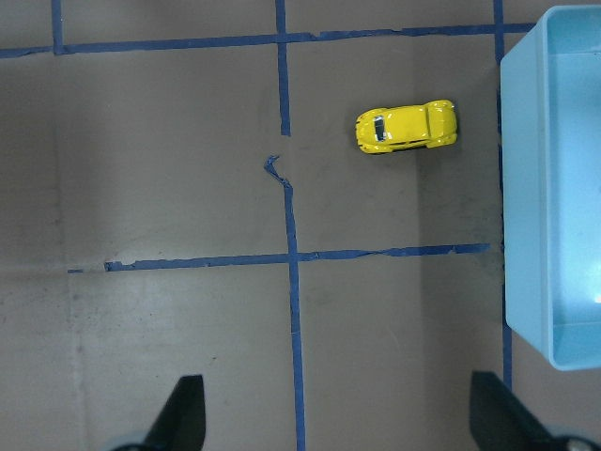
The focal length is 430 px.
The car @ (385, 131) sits 34cm from the gripper's fingertips.
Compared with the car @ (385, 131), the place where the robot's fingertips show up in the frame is lower.
